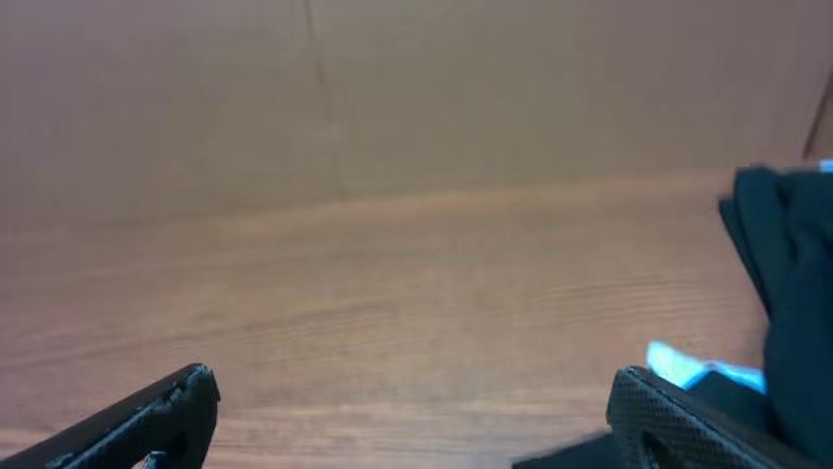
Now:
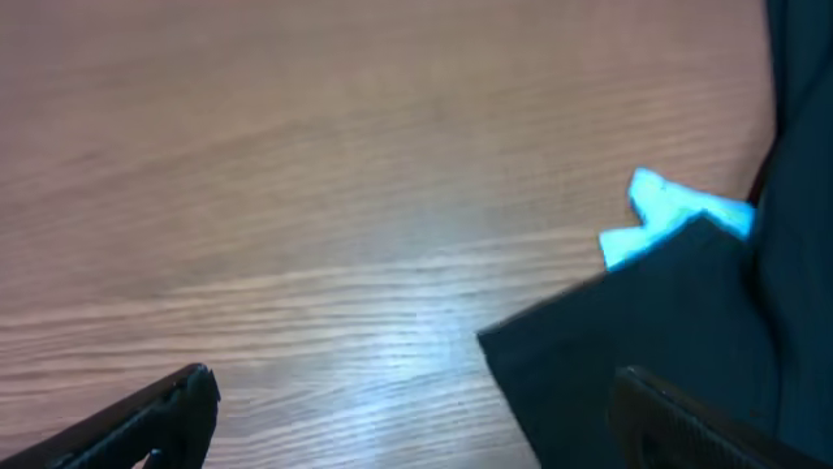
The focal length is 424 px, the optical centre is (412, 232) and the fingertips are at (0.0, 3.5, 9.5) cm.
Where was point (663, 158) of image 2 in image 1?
[673, 335]
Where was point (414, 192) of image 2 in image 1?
[457, 354]
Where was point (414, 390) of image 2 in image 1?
out of view
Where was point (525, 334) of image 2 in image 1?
out of view
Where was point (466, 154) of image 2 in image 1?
[502, 330]
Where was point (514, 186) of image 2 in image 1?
[543, 354]
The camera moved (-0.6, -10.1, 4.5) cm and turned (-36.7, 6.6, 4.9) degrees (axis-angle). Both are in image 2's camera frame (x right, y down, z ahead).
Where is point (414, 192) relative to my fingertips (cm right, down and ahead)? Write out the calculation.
Match in image 1: (457, 354)
Lens distortion: small
Without the rotation = (457, 354) rotated by (36.7, -6.6, -4.9) degrees = (405, 70)
Shift in y = 70 - 192 = -122 px
Pixels from centre = 70 - 232 = -162 px
Depth = (focal length * move down - pixels from centre * move ahead) / shift = (424 * (-10.1) - (-162) * 4.5) / (-122) = (-4282.4 - (-729)) / (-122) = -3553.4 / (-122) = 29.1 cm
Right of the camera = (x - centre x) * depth / focal length = (414 - 412) * 29.1 / 424 = 0.1 cm
Down from the camera = (y - centre y) * depth / focal length = (192 - 232) * 29.1 / 424 = -2.7 cm
Offset = (right, down, depth) - fingertips = (0.1, -2.7, 29.1) - (0.0, 3.5, 9.5) = (0.1, -6.2, 19.6) cm
If I closed now, would that point be between the fingertips? no
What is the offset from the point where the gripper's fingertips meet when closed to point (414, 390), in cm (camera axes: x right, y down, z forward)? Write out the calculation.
Match in image 1: out of view, so can't triangulate
Depth ~ 23.7 cm
Right of the camera = (x - centre x) * depth / focal length = (414 - 412) * 23.7 / 424 = 0.1 cm
Down from the camera = (y - centre y) * depth / focal length = (390 - 232) * 23.7 / 424 = 8.8 cm
Offset = (right, down, depth) - fingertips = (0.1, 8.8, 23.7) - (0.0, 3.5, 9.5) = (0.1, 5.3, 14.2) cm
If I closed now, would that point be between the fingertips? no
